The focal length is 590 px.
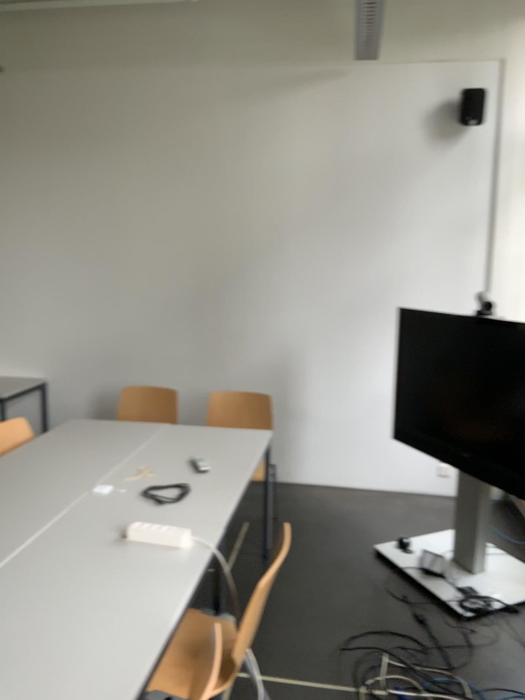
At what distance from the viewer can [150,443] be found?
2.99 meters

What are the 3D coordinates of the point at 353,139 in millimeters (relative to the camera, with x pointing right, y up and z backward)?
(636, 1414, -4105)

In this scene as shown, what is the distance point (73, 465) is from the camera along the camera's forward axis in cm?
266

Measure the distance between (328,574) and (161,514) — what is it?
1370mm

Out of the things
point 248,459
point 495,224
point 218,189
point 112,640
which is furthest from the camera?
point 218,189

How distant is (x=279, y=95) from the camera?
163 inches

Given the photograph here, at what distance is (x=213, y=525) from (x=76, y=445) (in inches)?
45.7

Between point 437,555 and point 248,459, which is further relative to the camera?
point 437,555

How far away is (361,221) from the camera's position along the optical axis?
13.7 ft

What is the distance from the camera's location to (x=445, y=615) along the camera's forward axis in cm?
279

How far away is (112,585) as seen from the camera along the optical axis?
1.67 meters

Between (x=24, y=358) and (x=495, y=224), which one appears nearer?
(x=495, y=224)

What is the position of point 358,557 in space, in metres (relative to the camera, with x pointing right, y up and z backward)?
(0.55, -1.22, -3.33)

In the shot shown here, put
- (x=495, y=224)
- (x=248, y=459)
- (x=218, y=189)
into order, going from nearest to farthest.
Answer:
(x=248, y=459) → (x=495, y=224) → (x=218, y=189)

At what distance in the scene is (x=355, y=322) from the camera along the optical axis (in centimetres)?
427

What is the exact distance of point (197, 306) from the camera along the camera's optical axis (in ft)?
14.6

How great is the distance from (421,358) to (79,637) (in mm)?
2615

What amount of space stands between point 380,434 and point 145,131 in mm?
2829

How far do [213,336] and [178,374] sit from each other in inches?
16.2

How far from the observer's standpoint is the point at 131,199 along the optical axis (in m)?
4.42

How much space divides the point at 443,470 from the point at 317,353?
1249mm

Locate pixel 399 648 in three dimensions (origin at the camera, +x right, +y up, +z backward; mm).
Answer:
(592, -1313, -2529)
